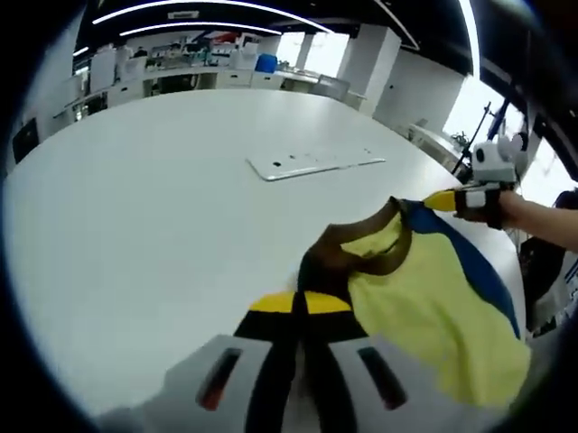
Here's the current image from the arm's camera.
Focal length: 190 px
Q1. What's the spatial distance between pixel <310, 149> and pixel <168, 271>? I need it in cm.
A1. It comes to 27.4 centimetres.

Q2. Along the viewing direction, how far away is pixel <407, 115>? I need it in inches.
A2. Roughly 145.4 inches from the viewpoint.

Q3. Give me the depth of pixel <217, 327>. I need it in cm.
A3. 9.7 centimetres.

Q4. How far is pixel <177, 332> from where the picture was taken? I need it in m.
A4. The camera is 0.084 metres from pixel <177, 332>.

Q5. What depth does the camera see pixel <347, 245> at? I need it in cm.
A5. It's 14.8 centimetres away.

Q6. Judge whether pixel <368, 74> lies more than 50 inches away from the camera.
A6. yes

